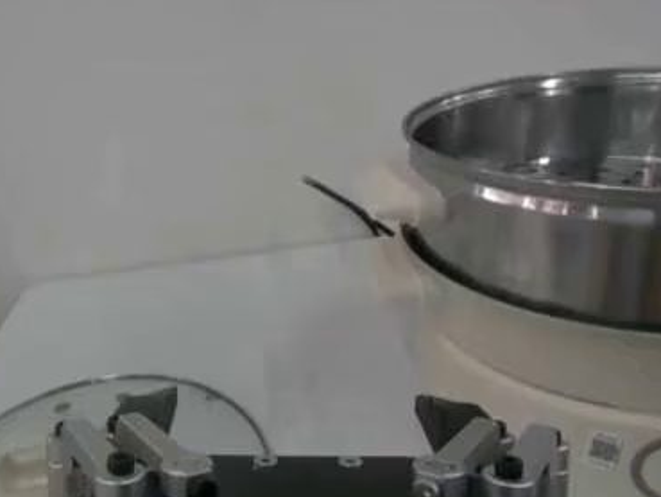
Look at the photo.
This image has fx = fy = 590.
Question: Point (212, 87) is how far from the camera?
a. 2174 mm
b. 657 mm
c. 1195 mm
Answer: b

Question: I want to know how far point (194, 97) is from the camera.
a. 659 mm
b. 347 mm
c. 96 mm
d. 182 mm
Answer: a

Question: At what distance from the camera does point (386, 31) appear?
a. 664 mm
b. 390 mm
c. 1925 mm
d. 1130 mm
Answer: a

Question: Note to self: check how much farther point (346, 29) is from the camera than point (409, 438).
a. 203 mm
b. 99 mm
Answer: a

